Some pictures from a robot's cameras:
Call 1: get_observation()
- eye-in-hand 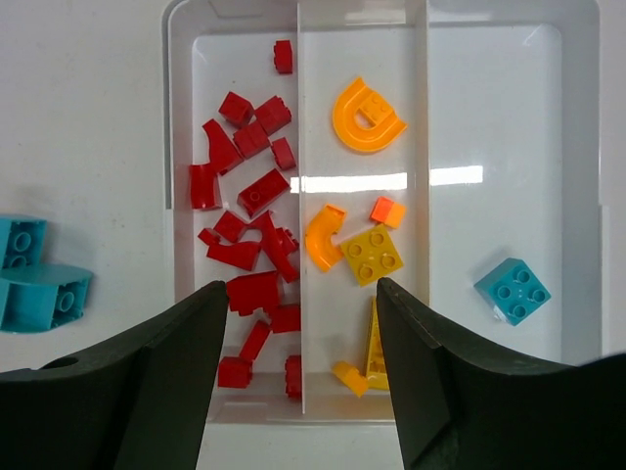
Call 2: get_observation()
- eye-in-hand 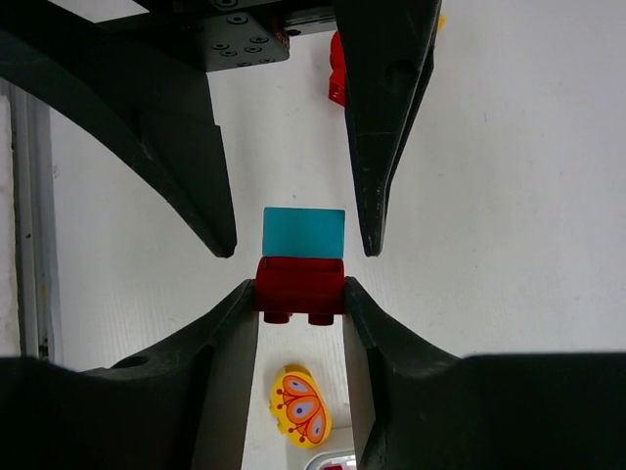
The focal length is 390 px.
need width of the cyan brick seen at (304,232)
19 millimetres
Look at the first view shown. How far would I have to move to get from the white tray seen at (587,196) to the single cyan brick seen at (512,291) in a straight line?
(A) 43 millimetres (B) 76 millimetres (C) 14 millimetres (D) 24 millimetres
B
